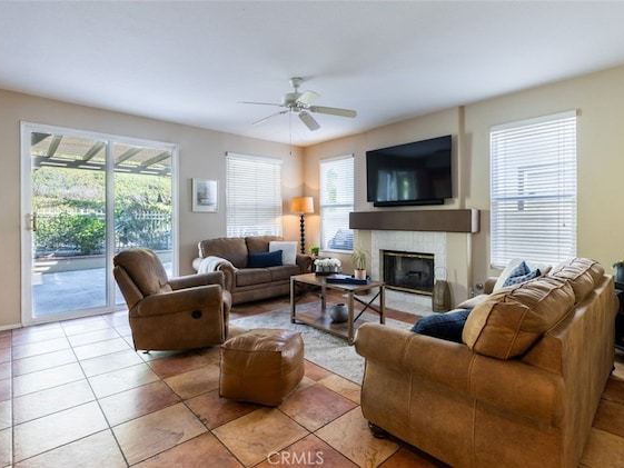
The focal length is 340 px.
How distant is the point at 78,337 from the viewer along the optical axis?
362cm

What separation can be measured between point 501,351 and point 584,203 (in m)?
2.97

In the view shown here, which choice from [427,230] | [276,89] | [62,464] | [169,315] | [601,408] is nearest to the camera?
[62,464]

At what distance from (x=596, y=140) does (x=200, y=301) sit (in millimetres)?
4096

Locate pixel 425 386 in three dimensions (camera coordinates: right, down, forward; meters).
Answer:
(0.54, 0.72, 1.58)

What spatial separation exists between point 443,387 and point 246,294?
3536 mm

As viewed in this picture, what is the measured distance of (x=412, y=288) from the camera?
4979 mm

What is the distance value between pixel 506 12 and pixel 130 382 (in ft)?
12.5

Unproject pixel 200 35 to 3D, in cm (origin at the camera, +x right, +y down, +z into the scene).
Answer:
(-87, -156, 267)

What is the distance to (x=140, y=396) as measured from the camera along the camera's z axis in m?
2.37

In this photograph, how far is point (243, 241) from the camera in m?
5.51

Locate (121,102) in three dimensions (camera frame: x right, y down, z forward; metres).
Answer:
(-2.33, -1.61, 4.23)

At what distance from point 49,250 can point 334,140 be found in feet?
14.6

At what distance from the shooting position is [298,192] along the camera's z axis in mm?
6660

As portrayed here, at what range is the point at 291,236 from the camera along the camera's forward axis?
6591 millimetres

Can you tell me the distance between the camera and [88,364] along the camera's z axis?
115 inches

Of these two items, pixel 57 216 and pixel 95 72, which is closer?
pixel 95 72

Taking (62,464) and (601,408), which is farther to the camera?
(601,408)

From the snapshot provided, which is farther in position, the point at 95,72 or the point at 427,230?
the point at 427,230

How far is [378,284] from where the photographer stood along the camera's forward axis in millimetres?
3467

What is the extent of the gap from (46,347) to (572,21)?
5292 mm

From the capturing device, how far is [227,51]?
2.92 m

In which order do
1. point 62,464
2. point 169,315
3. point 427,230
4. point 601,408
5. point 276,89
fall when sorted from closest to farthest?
point 62,464, point 601,408, point 169,315, point 276,89, point 427,230
